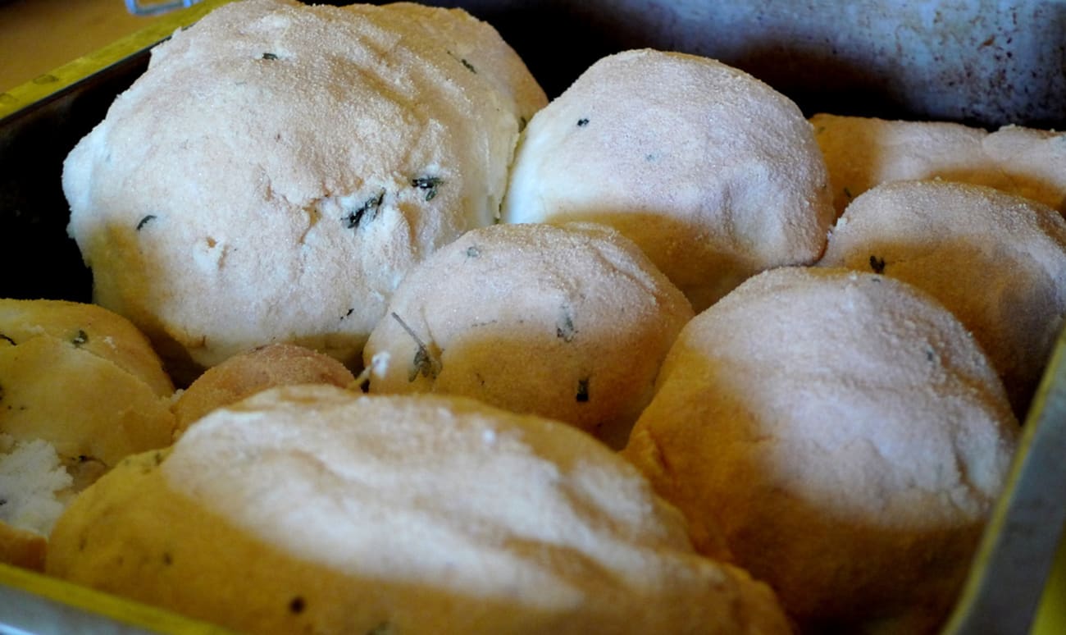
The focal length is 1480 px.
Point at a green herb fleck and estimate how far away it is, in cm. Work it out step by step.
Location: (420, 355)
Edges: (394, 312), (430, 378)
Size in the image = sqrt((430 - 394)**2 + (378 - 312)**2) = 75 px
True size ~ 1.7 cm
Depth = focal length * true size / size in the image = 1480 * 1.7 / 75 = 33.5 cm
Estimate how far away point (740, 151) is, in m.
0.375
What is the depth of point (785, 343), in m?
0.298
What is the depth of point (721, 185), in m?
0.371
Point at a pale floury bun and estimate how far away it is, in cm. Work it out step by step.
Location: (679, 169)
Edges: (526, 130), (832, 210)
Size in the image = sqrt((832 - 526)**2 + (210 - 130)**2) = 316 px
True size ~ 8.2 cm
Depth = focal length * true size / size in the image = 1480 * 8.2 / 316 = 38.4 cm
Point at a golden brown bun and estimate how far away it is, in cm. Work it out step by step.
Location: (533, 326)
Edges: (380, 326), (683, 322)
Size in the image = sqrt((683 - 380)**2 + (326 - 322)**2) = 303 px
True size ~ 6.8 cm
Depth = focal length * true size / size in the image = 1480 * 6.8 / 303 = 33.2 cm
